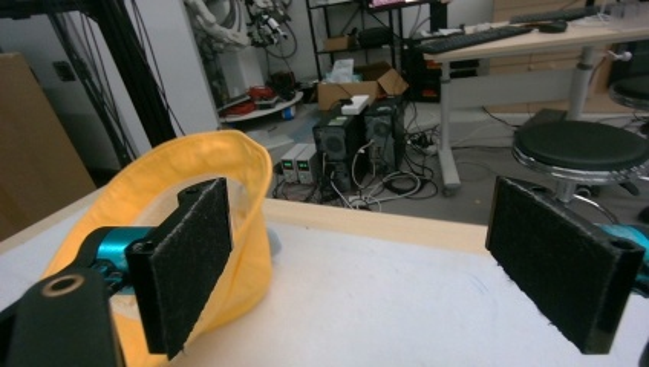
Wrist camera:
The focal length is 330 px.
Question: is point (231, 52) nearer to camera compared to point (357, 139)
Yes or no?
Answer: No

Question: Identify the one closer to the camera: point (192, 37) or point (485, 201).
Answer: point (485, 201)

Question: From where this photo was taken, how far away is point (495, 150)?
Answer: That's 1.84 m.

